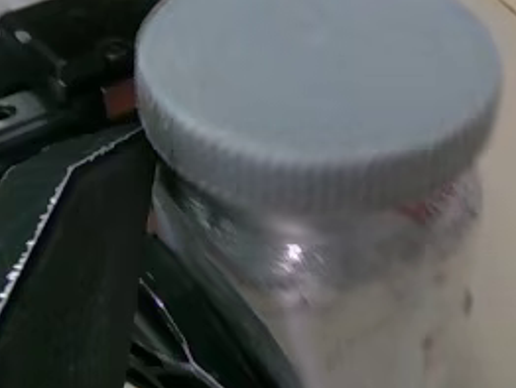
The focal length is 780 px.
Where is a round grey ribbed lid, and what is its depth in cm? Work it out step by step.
Location: (304, 95)
Opposite edges: (138, 84), (499, 84)
Apparent size = 499 − 138 = 361 px
Actual size ≈ 4.6 cm
Depth = focal length × actual size ÷ apparent size = 780 × 4.6 ÷ 361 = 9.9 cm
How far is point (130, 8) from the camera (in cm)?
16.9
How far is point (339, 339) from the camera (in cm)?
10.7
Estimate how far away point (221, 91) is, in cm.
9.4
